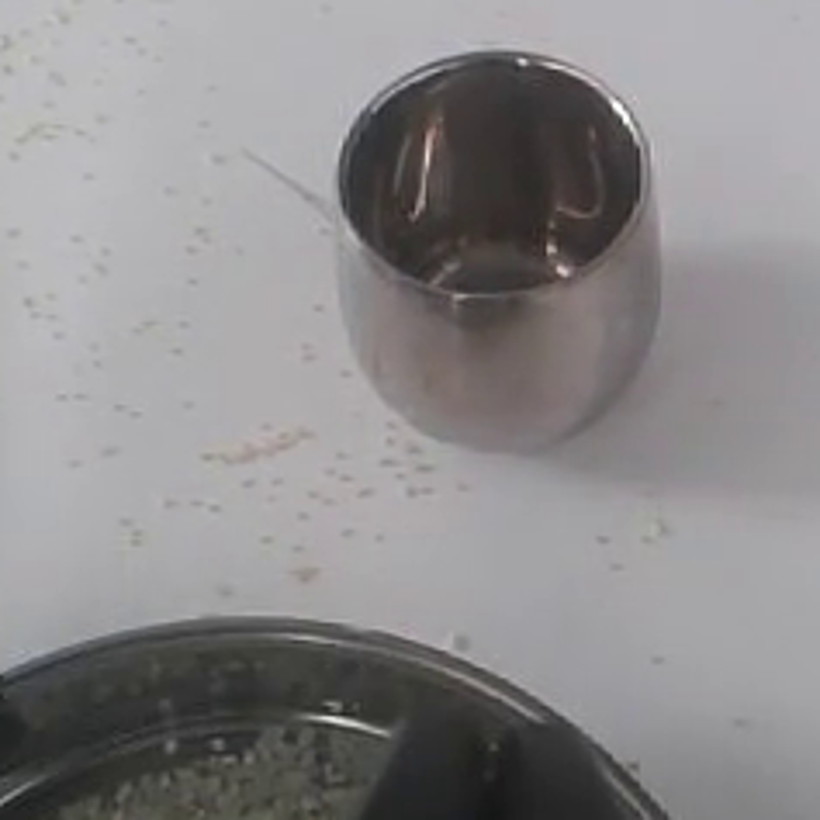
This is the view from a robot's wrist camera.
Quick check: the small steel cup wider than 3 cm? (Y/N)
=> Y
